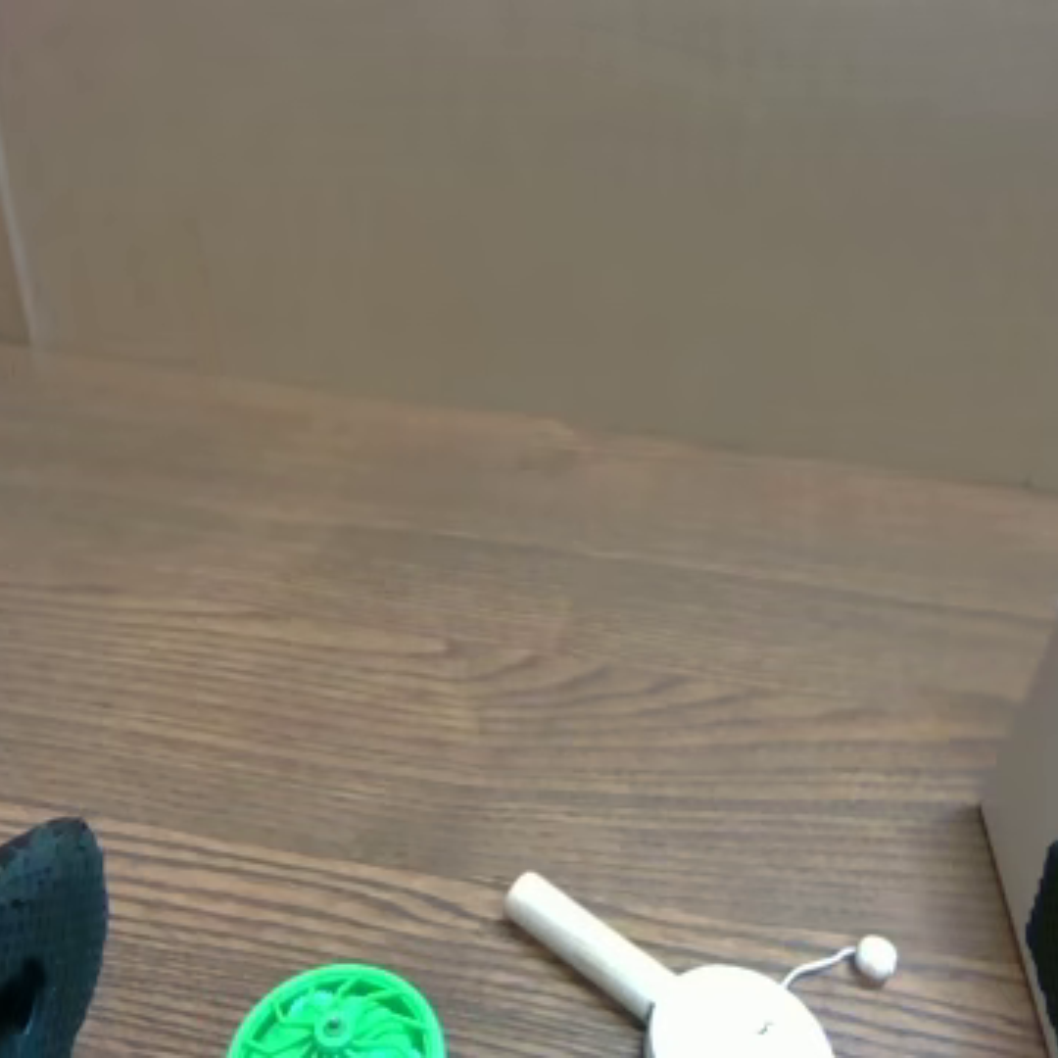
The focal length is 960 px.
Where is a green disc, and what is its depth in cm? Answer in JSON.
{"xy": [348, 1012], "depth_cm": 23.5}
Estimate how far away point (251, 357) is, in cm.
62.5
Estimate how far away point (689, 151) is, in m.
0.534
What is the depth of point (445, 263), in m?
0.580
